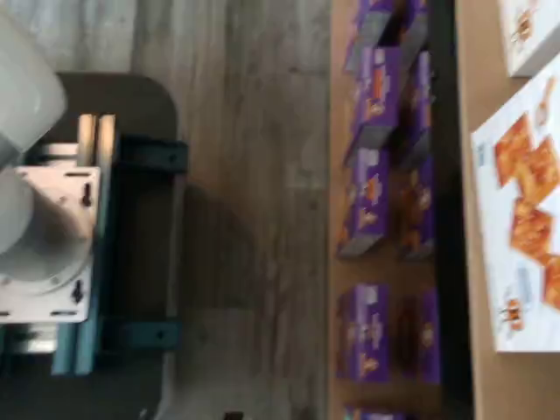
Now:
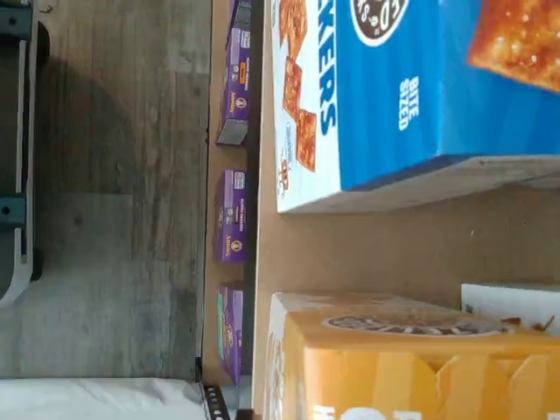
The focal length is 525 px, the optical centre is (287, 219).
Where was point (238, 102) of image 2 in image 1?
[368, 216]
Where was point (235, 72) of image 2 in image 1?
[364, 188]
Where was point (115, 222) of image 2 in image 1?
[237, 336]
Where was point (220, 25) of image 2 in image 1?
[338, 144]
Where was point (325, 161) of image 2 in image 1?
out of view
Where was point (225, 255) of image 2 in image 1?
[360, 375]
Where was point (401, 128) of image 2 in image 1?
out of view
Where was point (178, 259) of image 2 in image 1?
[298, 375]
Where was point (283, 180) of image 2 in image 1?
[512, 320]
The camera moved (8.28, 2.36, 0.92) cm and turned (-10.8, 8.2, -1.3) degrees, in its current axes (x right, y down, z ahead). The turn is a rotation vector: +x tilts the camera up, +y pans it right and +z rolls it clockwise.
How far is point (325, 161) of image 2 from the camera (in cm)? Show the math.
Match in image 1: out of view, so can't triangulate
Estimated depth ~ 22.1 cm
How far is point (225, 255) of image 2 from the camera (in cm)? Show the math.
Match in image 1: (360, 375)
Lens distortion: small
With the camera's turn undone = (360, 375) rotated by (10.8, -8.2, 1.3) degrees = (281, 272)
Disparity in x = 281 - 225 = 56 px
Pixels from centre = 281 - 287 = -6 px
Depth = (focal length * move right - pixels from centre * move ahead) / disparity = (525 * 8.28 - (-6) * 0.92) / 56 = (4347 - (-5.52)) / 56 = 4352.52 / 56 = 77.7 cm
